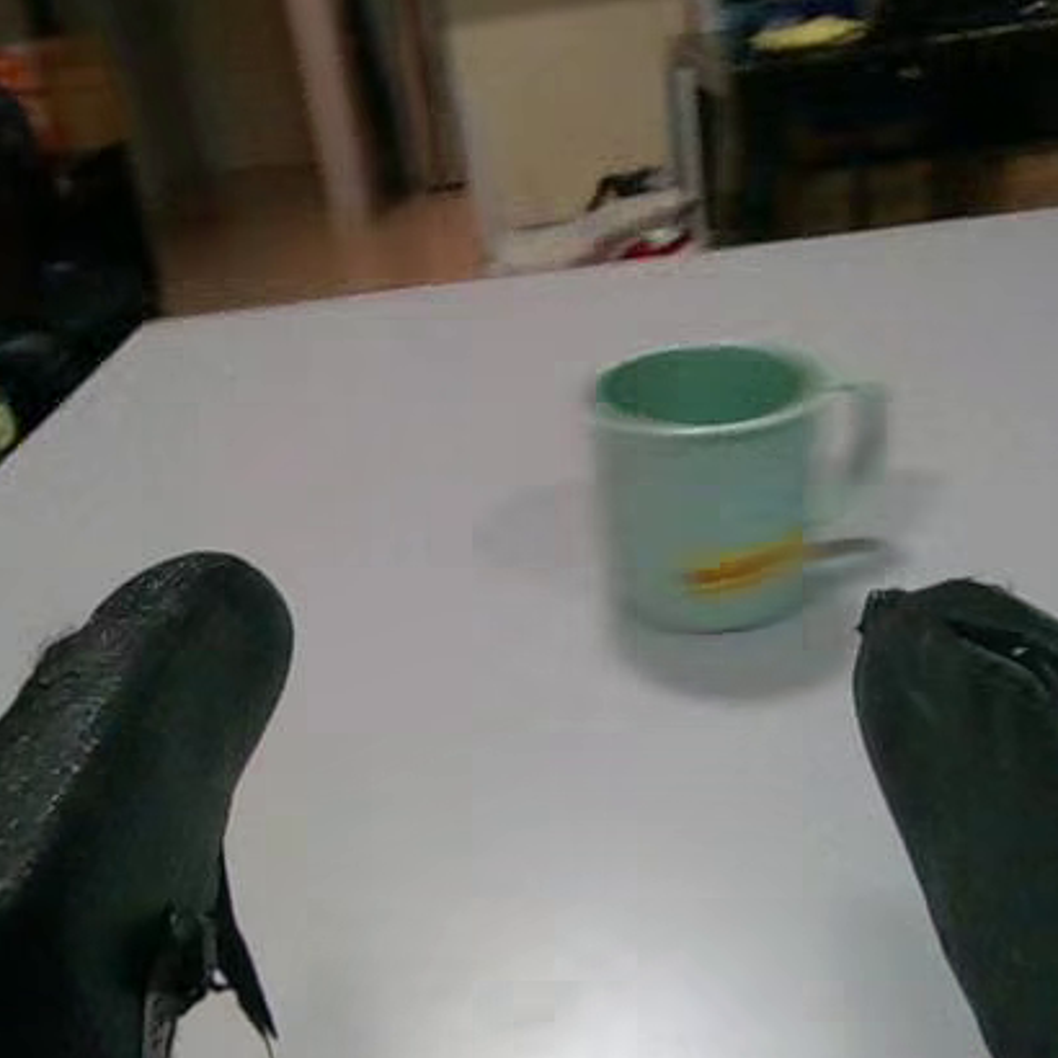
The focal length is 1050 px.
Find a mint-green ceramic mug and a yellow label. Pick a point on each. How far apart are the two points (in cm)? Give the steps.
Mint-green ceramic mug: at (716, 494), depth ≈ 32.6 cm
Yellow label: at (739, 571), depth ≈ 34.4 cm
Gap in the image plane ≈ 2.7 cm
Depth gap = 34.4 - 32.6 = 1.8 cm
Distance = sqrt(gap in the image plane^2 + depth gap^2) = sqrt(2.7^2 + 1.8^2) = 3.2 cm
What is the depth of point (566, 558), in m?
0.42
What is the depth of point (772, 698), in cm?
33.3
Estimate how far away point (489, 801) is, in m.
0.31
